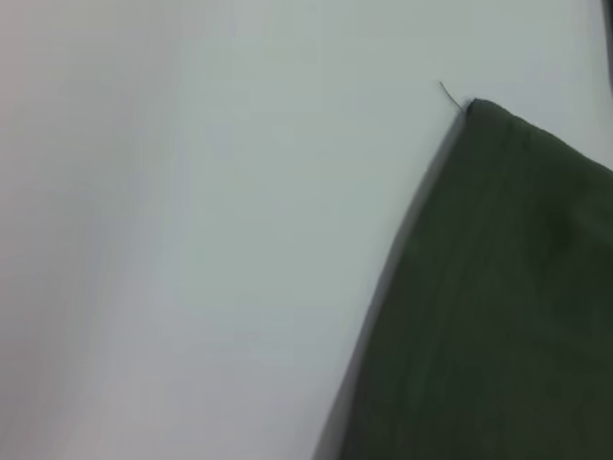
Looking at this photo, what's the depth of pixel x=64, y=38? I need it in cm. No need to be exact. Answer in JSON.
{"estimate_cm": 22}
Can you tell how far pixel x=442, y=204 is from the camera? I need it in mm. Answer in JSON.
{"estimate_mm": 254}
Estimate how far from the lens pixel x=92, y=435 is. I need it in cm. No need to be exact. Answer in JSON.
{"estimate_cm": 18}
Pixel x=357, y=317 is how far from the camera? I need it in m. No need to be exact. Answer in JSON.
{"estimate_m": 0.23}
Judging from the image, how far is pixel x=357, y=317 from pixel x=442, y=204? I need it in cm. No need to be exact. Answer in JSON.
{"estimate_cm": 5}
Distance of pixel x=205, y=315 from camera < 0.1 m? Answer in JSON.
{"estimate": false}
